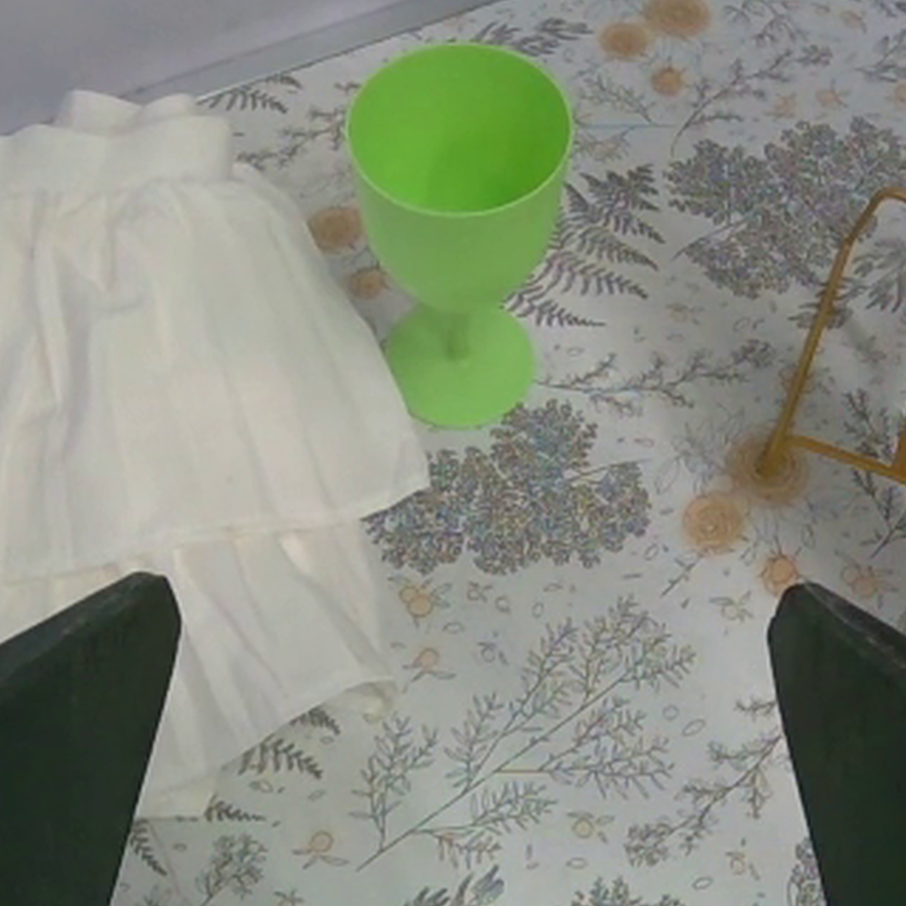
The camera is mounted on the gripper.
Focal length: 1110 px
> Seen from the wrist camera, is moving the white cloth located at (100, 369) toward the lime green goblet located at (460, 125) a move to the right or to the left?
Right
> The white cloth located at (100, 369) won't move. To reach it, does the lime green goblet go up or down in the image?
Down
